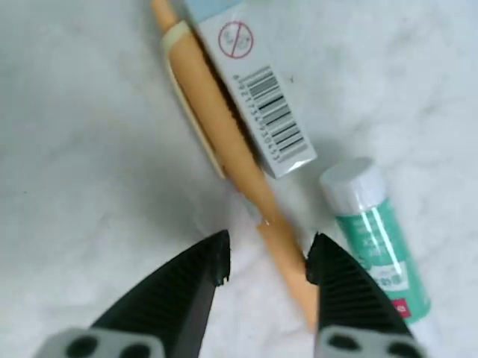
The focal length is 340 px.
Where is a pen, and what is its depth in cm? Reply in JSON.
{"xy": [225, 142], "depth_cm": 12.7}
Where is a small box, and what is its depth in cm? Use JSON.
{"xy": [258, 92], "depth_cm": 12.0}
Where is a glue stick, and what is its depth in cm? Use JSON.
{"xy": [373, 232], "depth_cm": 12.9}
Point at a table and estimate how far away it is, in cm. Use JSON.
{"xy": [75, 149], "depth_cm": 12.9}
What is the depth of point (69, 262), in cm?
13.9
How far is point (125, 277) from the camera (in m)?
0.144
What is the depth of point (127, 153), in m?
0.132
